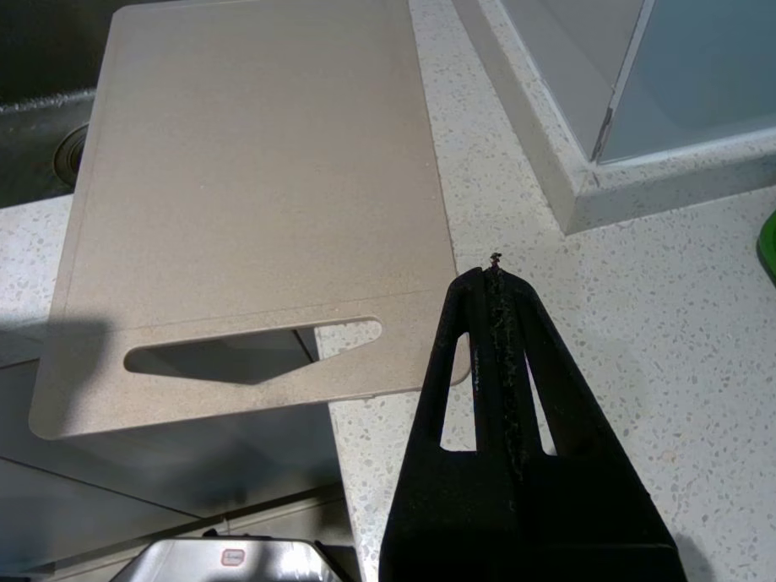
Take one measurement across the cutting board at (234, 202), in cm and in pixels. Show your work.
Real size ≈ 25.0 cm
Edges: (68, 225), (438, 175)
Size in the image = sqrt((438 - 68)^2 + (225 - 175)^2) = 373 px
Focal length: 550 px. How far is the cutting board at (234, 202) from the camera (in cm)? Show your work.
Depth = focal length * real size / size in the image = 550 * 25.0 / 373 = 36.9 cm
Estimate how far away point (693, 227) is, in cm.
35.5
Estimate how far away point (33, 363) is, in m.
0.334
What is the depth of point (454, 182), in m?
0.375
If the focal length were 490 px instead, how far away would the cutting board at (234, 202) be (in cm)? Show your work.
Depth = focal length * real size / size in the image = 490 * 25.0 / 373 = 32.8 cm
